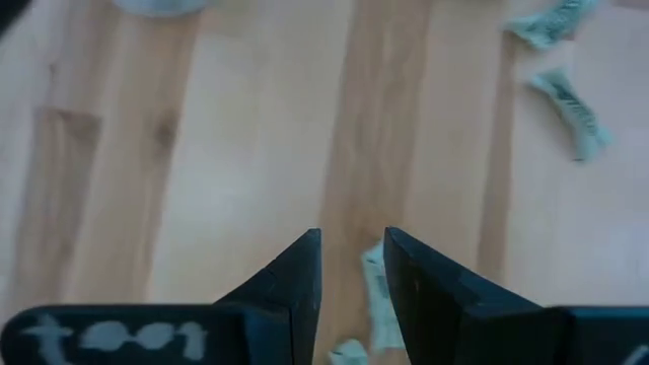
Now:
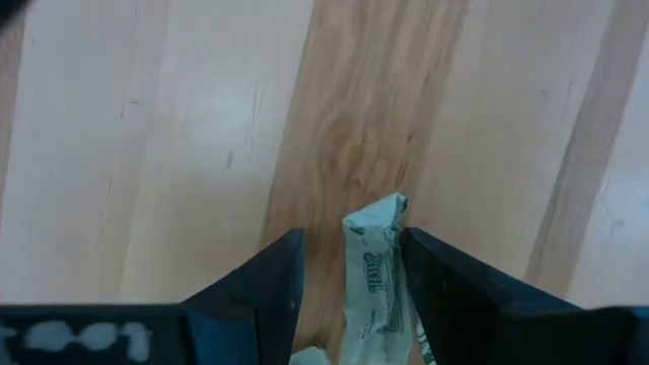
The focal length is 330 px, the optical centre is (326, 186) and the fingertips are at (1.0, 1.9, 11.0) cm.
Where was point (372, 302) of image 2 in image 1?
[386, 304]
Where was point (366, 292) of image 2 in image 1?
[382, 298]
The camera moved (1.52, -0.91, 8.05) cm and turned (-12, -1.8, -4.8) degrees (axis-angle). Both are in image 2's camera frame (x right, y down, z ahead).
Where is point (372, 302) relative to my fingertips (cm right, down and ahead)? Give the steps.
Same point in image 1: (386, 304)
Lens distortion: small
Corrected for the turn = (386, 304) rotated by (12, 1.8, 4.8) degrees = (387, 236)
Parallax in y = 236 - 302 = -66 px
Pixels from centre = 236 - 186 = 50 px
Depth = (focal length · move down - pixels from centre · move ahead) / parallax = (330 · (-0.91) - 50 · 8.05) / (-66) = (-300.3 - 402.5) / (-66) = -702.8 / (-66) = 10.6 cm
Right of the camera = (x - centre x) · depth / focal length = (372 - 326) · 10.6 / 330 = 1.5 cm
Down from the camera = (y - centre y) · depth / focal length = (302 - 186) · 10.6 / 330 = 3.7 cm
Offset = (right, down, depth) - fingertips = (1.5, 3.7, 10.6) - (1.0, 1.9, 11.0) = (0.5, 1.8, -0.4) cm
Would closing now pinch that exact spot? maybe
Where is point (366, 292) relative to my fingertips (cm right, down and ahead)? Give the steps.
Same point in image 1: (382, 298)
Lens distortion: small
Corrected for the turn = (382, 298) rotated by (12, 1.8, 4.8) degrees = (383, 230)
Parallax in y = 230 - 292 = -62 px
Pixels from centre = 230 - 186 = 44 px
Depth = (focal length · move down - pixels from centre · move ahead) / parallax = (330 · (-0.91) - 44 · 8.05) / (-62) = (-300.3 - 354.2) / (-62) = -654.5 / (-62) = 10.6 cm
Right of the camera = (x - centre x) · depth / focal length = (366 - 326) · 10.6 / 330 = 1.3 cm
Down from the camera = (y - centre y) · depth / focal length = (292 - 186) · 10.6 / 330 = 3.4 cm
Offset = (right, down, depth) - fingertips = (1.3, 3.4, 10.6) - (1.0, 1.9, 11.0) = (0.3, 1.5, -0.4) cm
Would closing now pinch that exact spot? maybe
